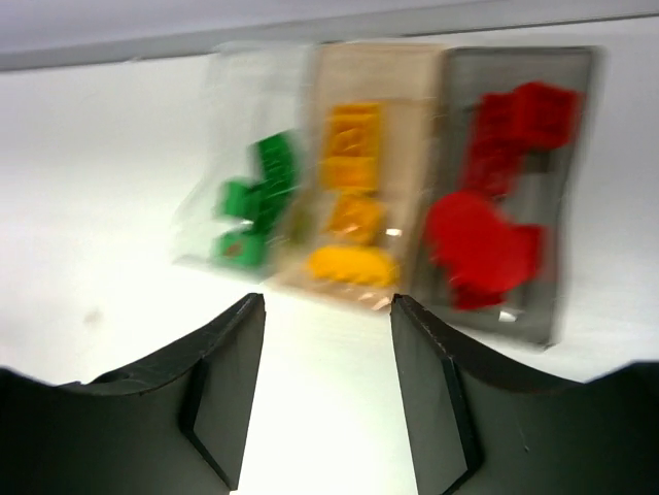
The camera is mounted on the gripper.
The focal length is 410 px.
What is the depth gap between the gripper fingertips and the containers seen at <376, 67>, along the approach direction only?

roughly 18.9 cm

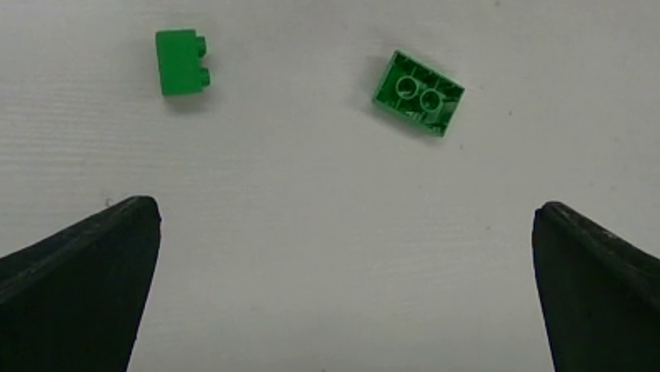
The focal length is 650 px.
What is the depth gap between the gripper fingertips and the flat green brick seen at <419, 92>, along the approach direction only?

roughly 17.7 cm

